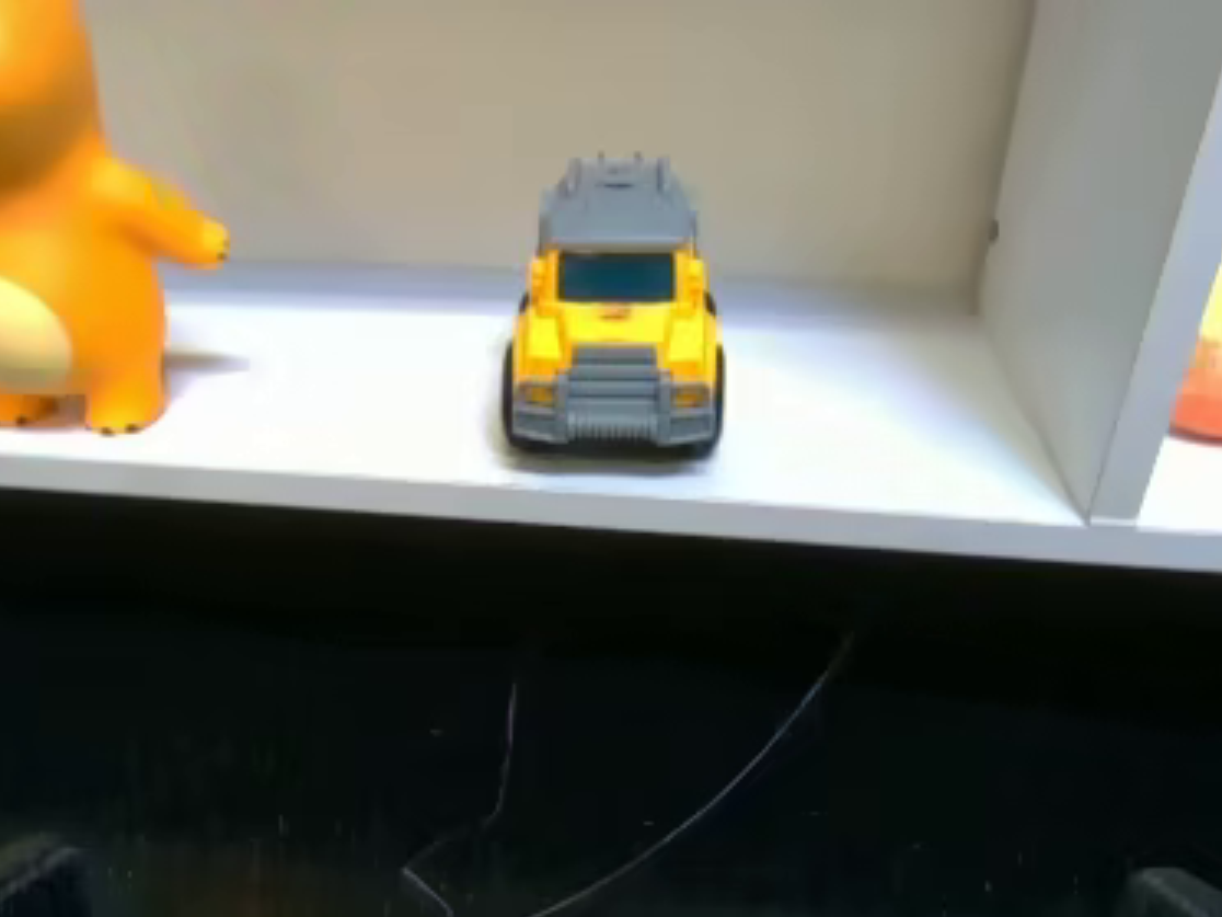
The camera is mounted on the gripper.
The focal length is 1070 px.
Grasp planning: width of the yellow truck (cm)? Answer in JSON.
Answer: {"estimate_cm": 5.2}
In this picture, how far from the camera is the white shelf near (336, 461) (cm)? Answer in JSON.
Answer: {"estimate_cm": 31.3}
